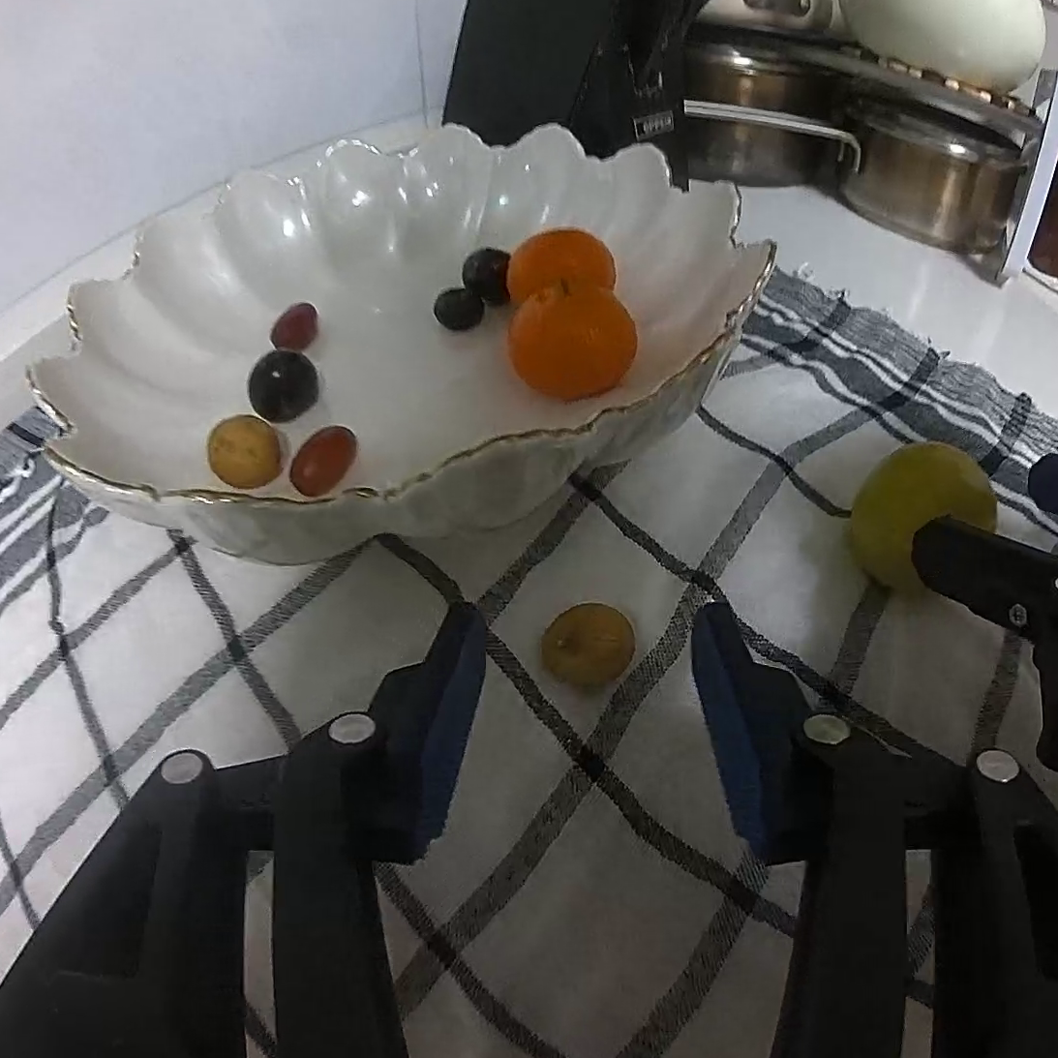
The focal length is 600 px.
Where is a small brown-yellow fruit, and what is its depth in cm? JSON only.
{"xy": [586, 648], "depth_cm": 14.3}
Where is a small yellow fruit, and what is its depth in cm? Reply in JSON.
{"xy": [924, 482], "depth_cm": 15.2}
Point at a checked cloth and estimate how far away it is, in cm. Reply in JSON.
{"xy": [522, 919], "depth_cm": 10.7}
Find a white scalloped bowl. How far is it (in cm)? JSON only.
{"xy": [365, 233], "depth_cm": 29.1}
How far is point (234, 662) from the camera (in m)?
0.149
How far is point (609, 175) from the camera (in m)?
0.274
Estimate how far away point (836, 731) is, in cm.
7.4
